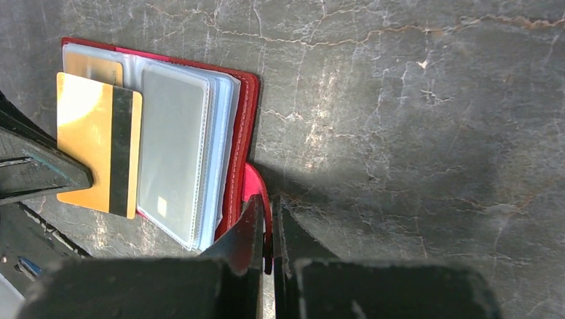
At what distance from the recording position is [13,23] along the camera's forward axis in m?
0.24

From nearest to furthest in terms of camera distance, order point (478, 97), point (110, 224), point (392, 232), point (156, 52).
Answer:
1. point (478, 97)
2. point (392, 232)
3. point (156, 52)
4. point (110, 224)

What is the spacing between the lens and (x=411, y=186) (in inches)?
4.82

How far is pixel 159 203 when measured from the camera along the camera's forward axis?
18.3 cm

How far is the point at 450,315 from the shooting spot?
0.03 metres

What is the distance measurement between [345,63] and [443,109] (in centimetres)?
4.0

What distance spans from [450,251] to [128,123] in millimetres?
173

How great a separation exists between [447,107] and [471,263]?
0.191 ft

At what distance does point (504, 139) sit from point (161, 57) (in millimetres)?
163

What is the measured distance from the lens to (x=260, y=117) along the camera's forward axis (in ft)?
0.49

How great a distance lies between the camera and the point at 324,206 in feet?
0.47

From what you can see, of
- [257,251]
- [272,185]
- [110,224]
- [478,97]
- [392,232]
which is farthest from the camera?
[110,224]

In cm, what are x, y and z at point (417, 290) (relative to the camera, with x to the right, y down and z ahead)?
(1.4, 1.3, 3.2)

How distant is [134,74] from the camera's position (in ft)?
0.58

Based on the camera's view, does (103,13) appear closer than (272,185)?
No

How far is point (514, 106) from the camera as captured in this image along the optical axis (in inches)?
4.04

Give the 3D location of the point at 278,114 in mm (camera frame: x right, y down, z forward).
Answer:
(-2, -21, 144)

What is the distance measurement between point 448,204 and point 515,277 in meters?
0.03

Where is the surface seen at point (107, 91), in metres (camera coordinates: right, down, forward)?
(-0.099, -0.039, 0.175)

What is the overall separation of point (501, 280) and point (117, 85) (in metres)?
0.21

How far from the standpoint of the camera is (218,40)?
15.2 centimetres

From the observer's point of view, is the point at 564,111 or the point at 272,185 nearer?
the point at 564,111

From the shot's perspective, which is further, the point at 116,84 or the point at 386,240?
the point at 116,84
